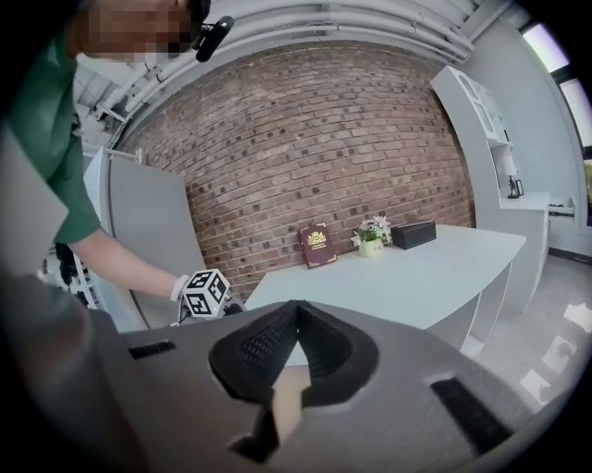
Question: Estimate how far from the lens the spot at (x=303, y=248) is.
a. 404 mm
b. 725 mm
Answer: b

Question: Compute the depth of the spot at (x=323, y=103) in camera coordinates.
a. 706 mm
b. 373 mm
Answer: a

Question: Give the depth of the spot at (x=417, y=213) relative to the camera.
a. 1357 mm
b. 756 mm
Answer: b

